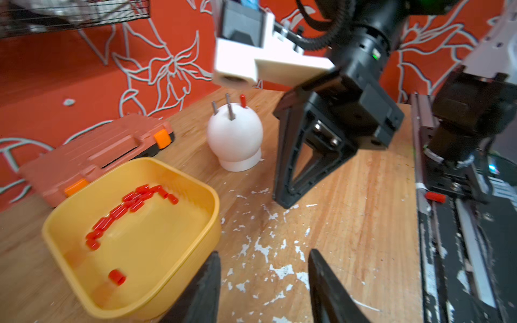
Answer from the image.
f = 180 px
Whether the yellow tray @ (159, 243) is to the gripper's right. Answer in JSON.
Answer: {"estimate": false}
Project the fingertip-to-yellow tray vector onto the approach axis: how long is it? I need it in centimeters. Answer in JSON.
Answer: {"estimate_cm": 13.2}
